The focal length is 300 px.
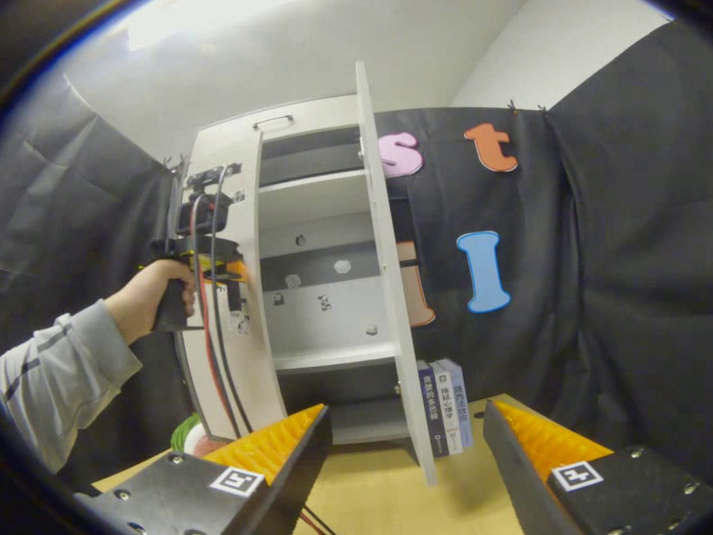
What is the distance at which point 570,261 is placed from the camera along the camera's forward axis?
85.1 centimetres

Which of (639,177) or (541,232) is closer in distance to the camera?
(639,177)

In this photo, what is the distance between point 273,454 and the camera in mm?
91

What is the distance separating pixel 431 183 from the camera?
98.5cm

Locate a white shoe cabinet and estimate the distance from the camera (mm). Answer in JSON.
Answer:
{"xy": [313, 317], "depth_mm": 842}

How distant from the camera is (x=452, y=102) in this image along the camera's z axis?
8.076ft

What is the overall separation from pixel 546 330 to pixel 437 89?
8.828 feet

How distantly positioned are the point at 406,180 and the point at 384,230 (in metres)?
0.746

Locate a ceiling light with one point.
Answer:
(214, 5)

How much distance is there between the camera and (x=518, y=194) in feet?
3.069

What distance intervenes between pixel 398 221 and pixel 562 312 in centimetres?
71.7

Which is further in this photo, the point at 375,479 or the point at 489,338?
the point at 489,338

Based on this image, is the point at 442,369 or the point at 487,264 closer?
the point at 442,369

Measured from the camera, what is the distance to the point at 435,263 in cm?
93.9

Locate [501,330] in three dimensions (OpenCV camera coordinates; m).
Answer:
(0.503, 0.249, 0.890)

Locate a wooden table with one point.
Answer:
(403, 514)

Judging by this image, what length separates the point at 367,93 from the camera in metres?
0.402

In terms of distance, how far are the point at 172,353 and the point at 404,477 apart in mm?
985

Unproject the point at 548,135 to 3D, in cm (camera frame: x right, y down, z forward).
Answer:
(78.0, -67.2, 91.4)

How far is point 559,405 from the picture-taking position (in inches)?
33.81
